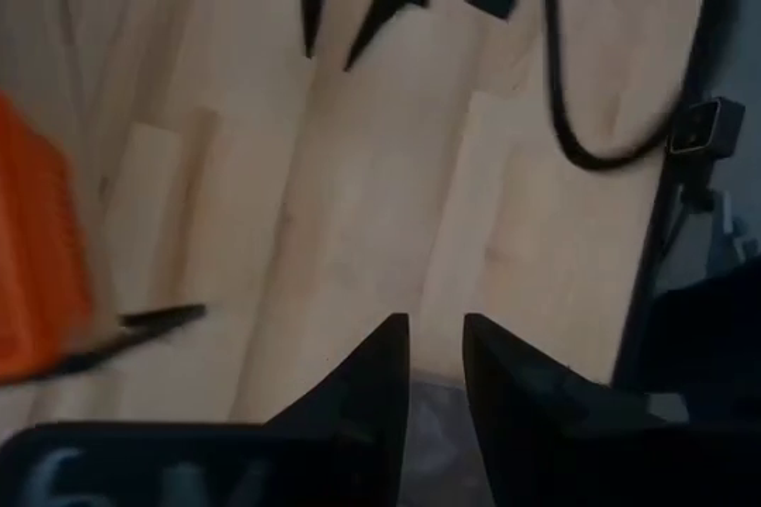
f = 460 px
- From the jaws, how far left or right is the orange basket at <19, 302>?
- left by 15.6 centimeters
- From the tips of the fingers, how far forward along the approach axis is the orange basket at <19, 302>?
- 6.0 centimeters
